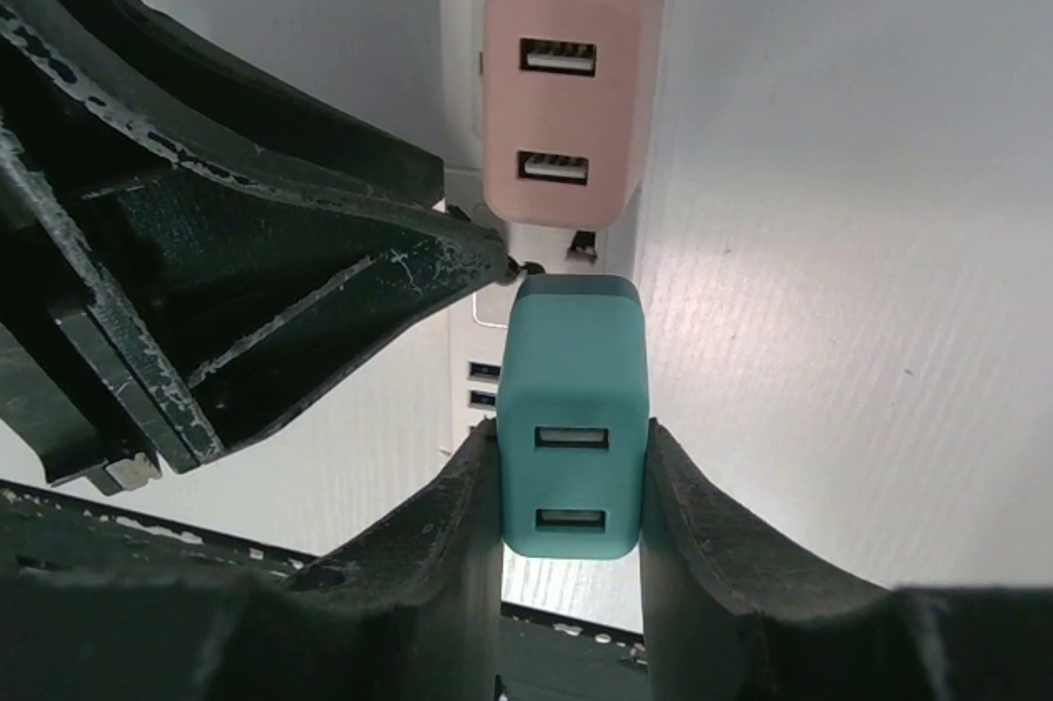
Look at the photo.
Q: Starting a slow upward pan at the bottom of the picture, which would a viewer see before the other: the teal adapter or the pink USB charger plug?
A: the teal adapter
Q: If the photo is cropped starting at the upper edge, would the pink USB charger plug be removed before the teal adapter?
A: yes
